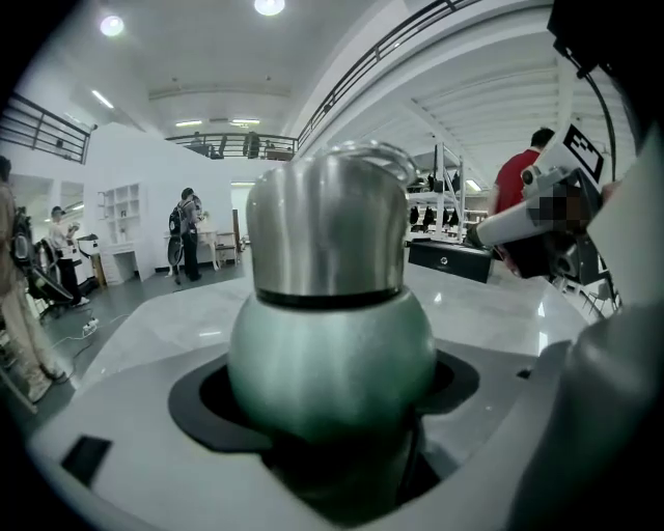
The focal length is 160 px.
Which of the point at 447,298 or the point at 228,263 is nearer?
the point at 447,298

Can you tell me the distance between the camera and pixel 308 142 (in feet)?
10.31

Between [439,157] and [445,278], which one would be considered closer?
[445,278]

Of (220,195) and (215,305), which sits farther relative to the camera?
(220,195)

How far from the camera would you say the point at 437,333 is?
159 millimetres

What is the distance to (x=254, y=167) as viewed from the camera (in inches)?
169.16

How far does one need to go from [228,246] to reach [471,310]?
147.80 inches

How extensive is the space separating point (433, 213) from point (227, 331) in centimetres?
241.8

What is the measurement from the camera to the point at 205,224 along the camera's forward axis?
274.7cm

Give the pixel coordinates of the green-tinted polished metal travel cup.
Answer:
(330, 352)

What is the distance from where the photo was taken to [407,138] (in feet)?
8.40

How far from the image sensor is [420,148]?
2865 millimetres

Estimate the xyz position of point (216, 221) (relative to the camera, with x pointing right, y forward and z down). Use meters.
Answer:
(-2.497, 2.916, -0.897)

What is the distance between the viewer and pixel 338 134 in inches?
91.83

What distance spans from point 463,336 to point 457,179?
83.82 inches

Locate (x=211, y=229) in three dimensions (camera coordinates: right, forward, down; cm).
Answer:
(-251.2, 278.6, -68.9)

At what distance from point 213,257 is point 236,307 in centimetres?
331.0

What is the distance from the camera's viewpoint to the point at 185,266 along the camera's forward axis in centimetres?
221.3
